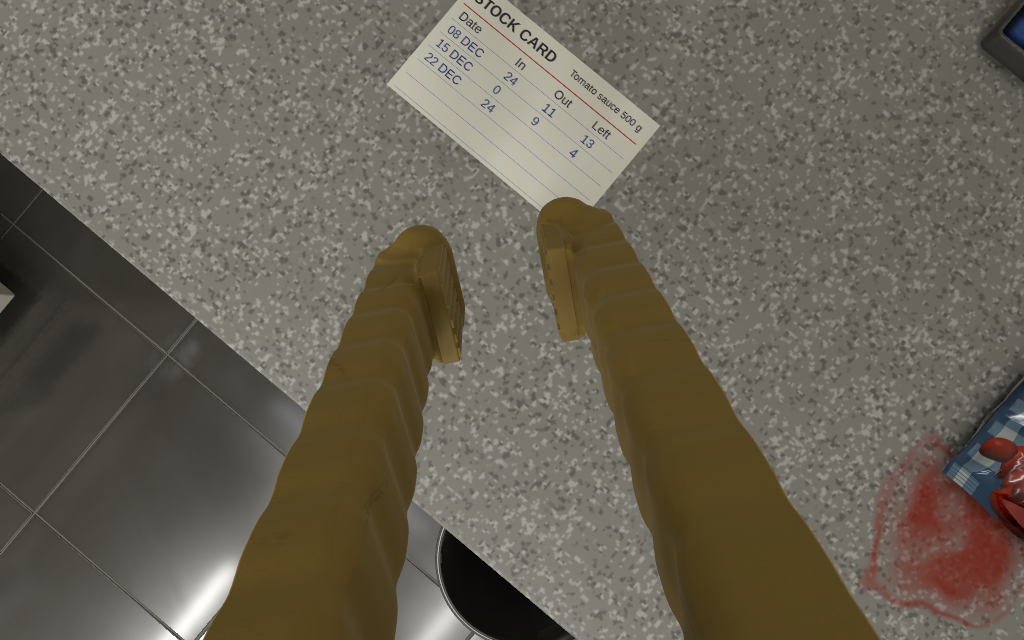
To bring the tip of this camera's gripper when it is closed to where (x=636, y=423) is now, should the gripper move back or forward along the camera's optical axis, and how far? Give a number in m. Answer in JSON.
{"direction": "back", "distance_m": 0.121}

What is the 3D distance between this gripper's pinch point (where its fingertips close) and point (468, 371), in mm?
118

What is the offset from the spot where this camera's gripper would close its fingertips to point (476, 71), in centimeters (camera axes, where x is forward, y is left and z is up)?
(11.0, 1.5, 11.5)

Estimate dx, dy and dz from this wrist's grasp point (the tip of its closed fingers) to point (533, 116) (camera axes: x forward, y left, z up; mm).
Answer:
(109, -16, 91)

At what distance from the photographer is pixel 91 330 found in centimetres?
126.0

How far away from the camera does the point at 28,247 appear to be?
4.148ft

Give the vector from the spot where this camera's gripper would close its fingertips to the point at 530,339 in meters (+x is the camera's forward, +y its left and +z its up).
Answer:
(0.107, -0.014, -0.028)

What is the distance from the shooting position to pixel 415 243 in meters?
0.218

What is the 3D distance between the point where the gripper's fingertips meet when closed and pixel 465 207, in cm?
11.9

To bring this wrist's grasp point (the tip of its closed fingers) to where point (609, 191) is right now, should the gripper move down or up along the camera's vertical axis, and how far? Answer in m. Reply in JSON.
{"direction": "up", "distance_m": 0.050}

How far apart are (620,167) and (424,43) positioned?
12.4 cm

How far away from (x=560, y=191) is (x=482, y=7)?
108 mm

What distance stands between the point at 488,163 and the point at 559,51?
0.071 meters

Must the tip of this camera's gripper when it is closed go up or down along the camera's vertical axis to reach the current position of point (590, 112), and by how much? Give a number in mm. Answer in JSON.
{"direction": "up", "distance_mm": 93}

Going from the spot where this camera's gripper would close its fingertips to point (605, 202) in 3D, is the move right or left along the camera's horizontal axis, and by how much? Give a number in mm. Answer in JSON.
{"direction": "right", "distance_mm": 54}

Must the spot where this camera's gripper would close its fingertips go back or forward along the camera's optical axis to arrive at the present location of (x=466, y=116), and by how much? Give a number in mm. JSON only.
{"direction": "forward", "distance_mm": 110}

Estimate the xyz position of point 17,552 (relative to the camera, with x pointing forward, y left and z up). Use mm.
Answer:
(1252, 967, -454)

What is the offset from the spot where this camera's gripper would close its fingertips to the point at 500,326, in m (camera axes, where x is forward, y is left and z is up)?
(0.108, 0.002, -0.022)

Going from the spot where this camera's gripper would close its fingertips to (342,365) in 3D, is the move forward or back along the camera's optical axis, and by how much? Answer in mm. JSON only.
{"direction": "back", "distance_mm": 82}

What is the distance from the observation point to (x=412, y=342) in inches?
6.80
